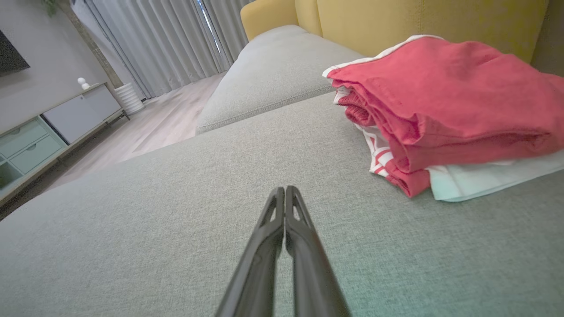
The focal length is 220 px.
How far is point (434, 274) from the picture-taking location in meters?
0.124

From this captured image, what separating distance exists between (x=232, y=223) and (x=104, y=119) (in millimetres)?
2937

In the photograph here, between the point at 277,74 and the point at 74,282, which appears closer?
the point at 74,282

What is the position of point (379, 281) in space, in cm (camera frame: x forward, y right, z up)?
(13.0, 5.9, -6.4)

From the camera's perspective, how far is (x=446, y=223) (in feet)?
0.469

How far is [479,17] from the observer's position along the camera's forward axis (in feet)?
1.362

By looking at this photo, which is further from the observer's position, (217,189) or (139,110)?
(139,110)

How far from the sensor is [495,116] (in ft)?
0.452

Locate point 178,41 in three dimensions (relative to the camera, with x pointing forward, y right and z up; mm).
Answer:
(3144, -1540, 2001)

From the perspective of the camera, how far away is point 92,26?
2.770m

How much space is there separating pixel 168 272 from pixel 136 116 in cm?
321.1

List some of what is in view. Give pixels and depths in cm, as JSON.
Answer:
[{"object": "garment", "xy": [444, 110], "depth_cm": 14.8}, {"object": "low sideboard", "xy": [49, 127], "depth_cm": 174.2}]

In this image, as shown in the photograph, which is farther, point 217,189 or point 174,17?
point 174,17

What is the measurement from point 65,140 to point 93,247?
2.421m

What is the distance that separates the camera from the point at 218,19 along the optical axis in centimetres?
300.9

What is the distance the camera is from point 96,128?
220.3 centimetres

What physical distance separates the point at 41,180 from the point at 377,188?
9.355ft

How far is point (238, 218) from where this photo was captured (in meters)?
0.195
